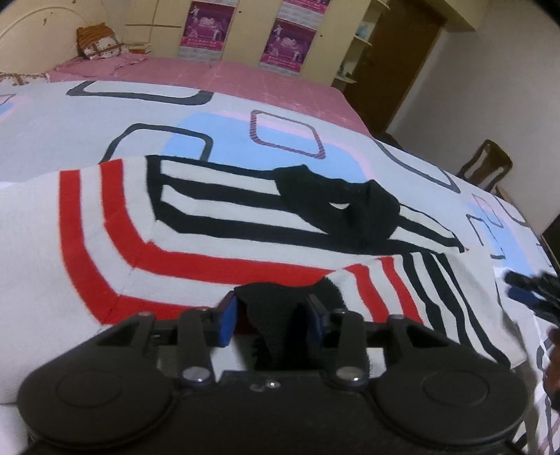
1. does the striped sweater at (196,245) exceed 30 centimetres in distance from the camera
No
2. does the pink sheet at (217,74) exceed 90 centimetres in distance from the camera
Yes
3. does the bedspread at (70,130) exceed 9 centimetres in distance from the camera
Yes
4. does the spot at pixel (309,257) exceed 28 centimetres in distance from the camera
No
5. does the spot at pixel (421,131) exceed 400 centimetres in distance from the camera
No
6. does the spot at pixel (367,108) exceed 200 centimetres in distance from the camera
Yes
